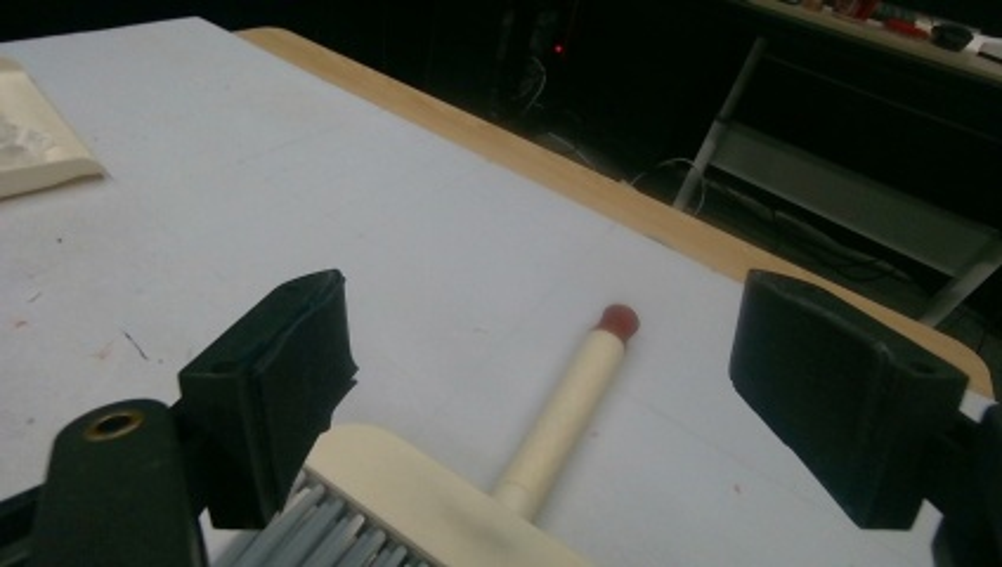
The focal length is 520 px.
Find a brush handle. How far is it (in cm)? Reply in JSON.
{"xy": [523, 487], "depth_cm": 20.7}
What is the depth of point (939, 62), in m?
0.840
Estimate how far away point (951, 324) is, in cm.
161.2
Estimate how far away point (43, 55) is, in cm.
43.3
